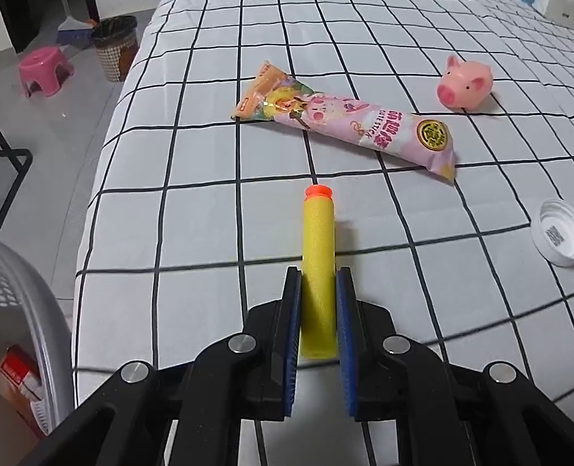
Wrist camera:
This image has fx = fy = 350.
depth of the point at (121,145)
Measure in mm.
I'd say 187 millimeters.
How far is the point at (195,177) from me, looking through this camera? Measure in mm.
Approximately 175 millimeters.
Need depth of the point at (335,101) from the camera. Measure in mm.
Approximately 184 millimeters.
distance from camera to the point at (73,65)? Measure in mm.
Looks like 1572 millimeters.
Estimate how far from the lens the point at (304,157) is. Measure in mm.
That's 182 millimeters.
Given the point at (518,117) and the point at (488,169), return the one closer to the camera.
The point at (488,169).
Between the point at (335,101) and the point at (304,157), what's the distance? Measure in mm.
My estimate is 38 millimeters.
